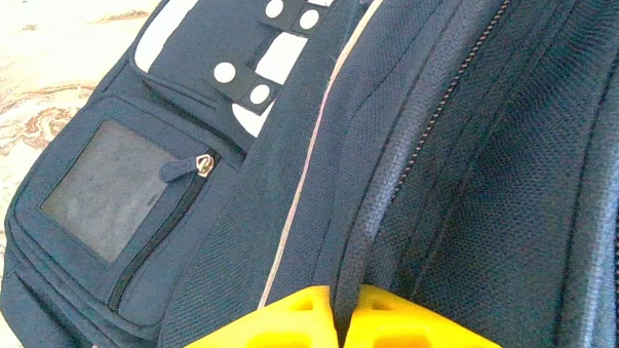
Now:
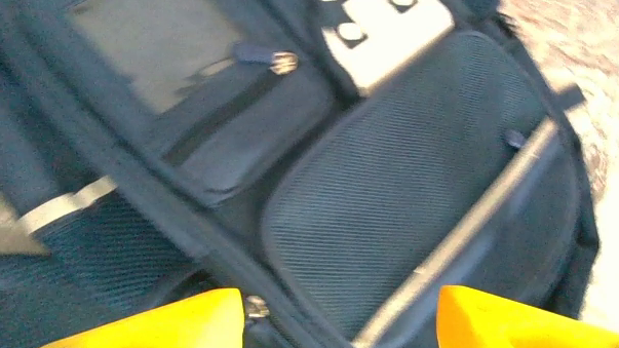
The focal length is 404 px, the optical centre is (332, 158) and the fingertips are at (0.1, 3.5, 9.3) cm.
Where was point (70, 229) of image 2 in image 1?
out of view
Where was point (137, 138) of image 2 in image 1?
[92, 294]
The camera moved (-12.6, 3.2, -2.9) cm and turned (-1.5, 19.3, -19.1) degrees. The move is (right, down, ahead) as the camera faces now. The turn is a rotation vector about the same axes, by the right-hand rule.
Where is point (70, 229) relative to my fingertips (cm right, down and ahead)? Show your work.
Match in image 1: out of view, so can't triangulate
Estimated depth ≈ 20.9 cm
Right of the camera = (x - centre x) × depth / focal length = (70 - 332) × 20.9 / 404 = -13.6 cm
Down from the camera = (y - centre y) × depth / focal length = (229 - 158) × 20.9 / 404 = 3.7 cm
Offset = (right, down, depth) - fingertips = (-13.6, 3.7, 20.9) - (0.1, 3.5, 9.3) = (-13.7, 0.2, 11.6) cm
Between the fingers? no
